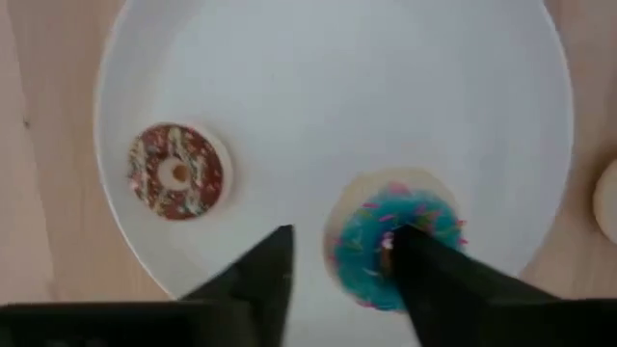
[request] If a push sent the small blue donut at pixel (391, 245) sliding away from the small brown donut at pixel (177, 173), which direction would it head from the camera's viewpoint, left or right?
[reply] right
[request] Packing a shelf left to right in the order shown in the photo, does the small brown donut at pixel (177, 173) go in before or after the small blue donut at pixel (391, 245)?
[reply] before
